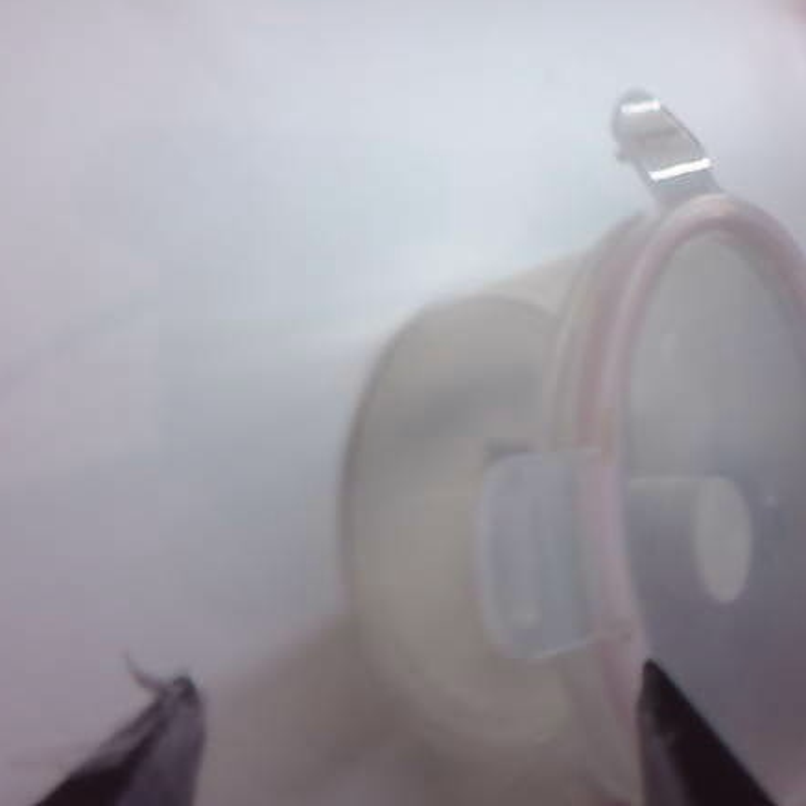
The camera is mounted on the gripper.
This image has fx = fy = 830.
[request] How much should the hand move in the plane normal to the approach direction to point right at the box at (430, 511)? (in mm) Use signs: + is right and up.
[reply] [-11, -70]
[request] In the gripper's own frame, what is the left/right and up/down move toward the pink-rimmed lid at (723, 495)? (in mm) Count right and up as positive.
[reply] [68, -58]
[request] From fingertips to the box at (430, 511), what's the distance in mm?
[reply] 139
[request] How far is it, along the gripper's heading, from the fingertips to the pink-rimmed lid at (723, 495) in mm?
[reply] 113
